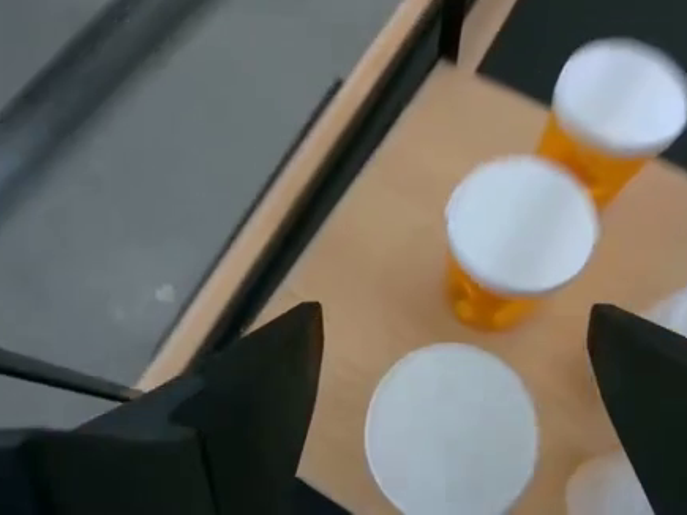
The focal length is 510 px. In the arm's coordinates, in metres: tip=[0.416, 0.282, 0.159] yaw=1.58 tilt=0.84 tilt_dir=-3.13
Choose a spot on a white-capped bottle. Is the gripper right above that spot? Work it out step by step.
White-capped bottle: at (454, 427)
Spot straight below the gripper: (451, 358)
Error right in the image ≈ 0.000 m
Error up in the image ≈ -0.017 m
Image right, in the arm's axes = (cos(yaw), sin(yaw)) = (cos(1.58), sin(1.58)) = (-0.009, 1.000)
Image up, in the arm's axes = (-sin(yaw), cos(yaw)) = (-1.000, -0.009)
Move = error right · image right + error up · image up = 0.000 · (-0.009, 1.000) + (-0.017) · (-1.000, -0.009) = (0.017, 0.000) m
New position = tip + move = (0.416, 0.282) + (0.017, 0.000) = (0.433, 0.282) m
Length of the move = √(0.017² + 0.000²) = 0.017 m
Lined up (within 0.02 m)? 0.017 < 0.02, so yes
